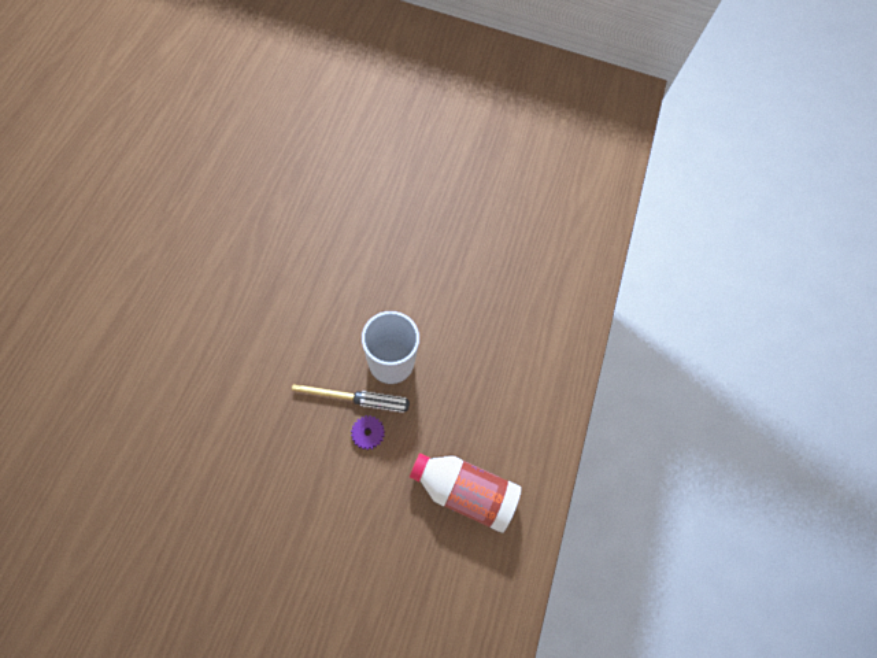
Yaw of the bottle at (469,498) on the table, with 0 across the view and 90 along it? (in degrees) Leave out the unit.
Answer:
24
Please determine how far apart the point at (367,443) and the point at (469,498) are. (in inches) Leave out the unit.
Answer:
5.5
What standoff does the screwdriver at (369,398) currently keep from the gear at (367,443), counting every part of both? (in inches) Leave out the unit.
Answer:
0.4
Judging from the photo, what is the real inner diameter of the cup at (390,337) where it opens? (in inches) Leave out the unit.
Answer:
2.3
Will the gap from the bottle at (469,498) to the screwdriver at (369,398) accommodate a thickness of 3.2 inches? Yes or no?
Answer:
no
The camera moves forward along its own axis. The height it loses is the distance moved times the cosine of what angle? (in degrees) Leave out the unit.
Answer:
22
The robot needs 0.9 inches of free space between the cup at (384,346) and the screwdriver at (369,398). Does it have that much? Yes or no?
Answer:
no
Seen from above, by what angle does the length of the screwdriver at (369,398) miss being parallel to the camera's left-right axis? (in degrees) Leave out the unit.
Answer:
8
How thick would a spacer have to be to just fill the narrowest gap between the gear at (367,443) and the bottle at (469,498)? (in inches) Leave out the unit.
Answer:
1.9
